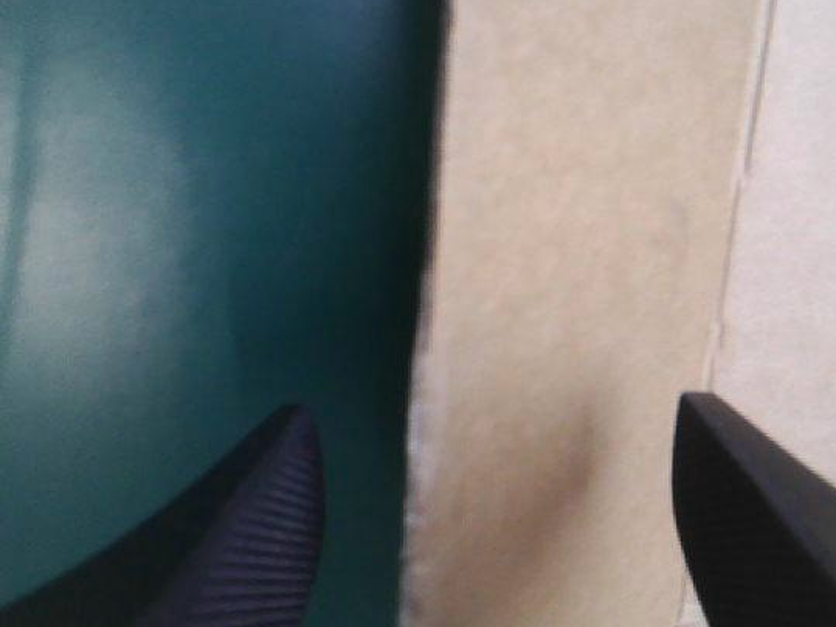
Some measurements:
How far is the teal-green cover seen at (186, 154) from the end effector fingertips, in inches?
3.4
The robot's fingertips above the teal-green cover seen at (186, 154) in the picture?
no
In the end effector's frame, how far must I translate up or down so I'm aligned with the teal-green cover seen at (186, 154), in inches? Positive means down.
-1.4
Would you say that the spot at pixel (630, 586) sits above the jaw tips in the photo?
no
